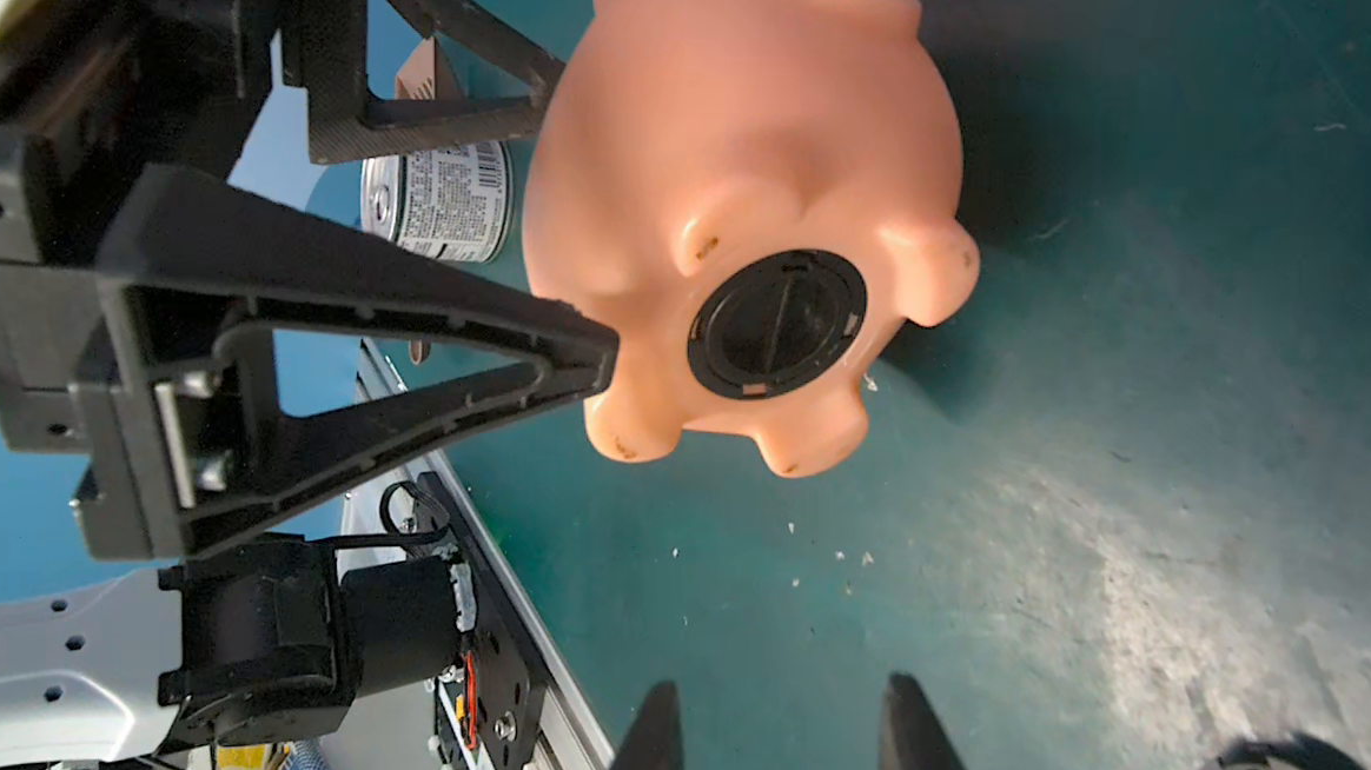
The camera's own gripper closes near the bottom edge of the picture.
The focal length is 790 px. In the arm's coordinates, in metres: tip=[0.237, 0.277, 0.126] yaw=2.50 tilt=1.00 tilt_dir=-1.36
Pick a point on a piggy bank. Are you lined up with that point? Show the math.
Piggy bank: at (742, 179)
Going straight down, the gripper lands at: (1180, 588)
Error right in the picture ~ -0.043 m
Error up in the picture ~ 0.076 m
Picture right, in the arm's axes = (cos(yaw), sin(yaw)) = (cos(2.50), sin(2.50)) = (-0.801, 0.598)
Picture up, in the arm's axes = (-sin(yaw), cos(yaw)) = (-0.598, -0.801)
Move = error right * picture right + error up * picture up = -0.043 * (-0.801, 0.598) + 0.076 * (-0.598, -0.801) = (-0.011, -0.087) m
Target = tip + move = (0.237, 0.277) + (-0.011, -0.087) = (0.226, 0.190) m
Length of the move = sqrt((-0.011)**2 + (-0.087)**2) = 0.088 m
Lined up (within 0.02 m)? 0.088 >= 0.02, so no
